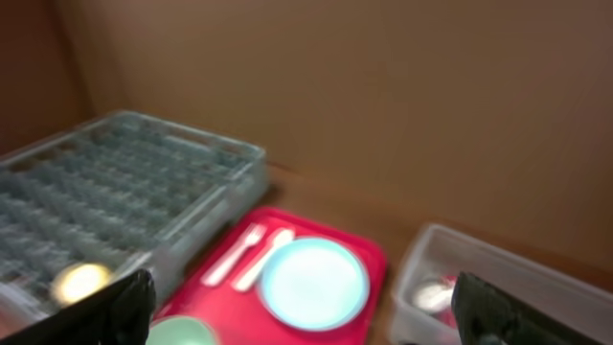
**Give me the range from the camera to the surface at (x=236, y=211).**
662 millimeters

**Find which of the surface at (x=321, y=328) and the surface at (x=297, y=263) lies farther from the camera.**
the surface at (x=297, y=263)

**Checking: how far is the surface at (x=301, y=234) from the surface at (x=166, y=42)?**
608 millimeters

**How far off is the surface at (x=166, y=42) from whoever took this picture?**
807 millimeters

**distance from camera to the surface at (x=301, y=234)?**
639 millimeters

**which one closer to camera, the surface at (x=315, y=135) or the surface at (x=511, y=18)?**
the surface at (x=511, y=18)

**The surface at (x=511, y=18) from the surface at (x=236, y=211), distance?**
587 millimeters

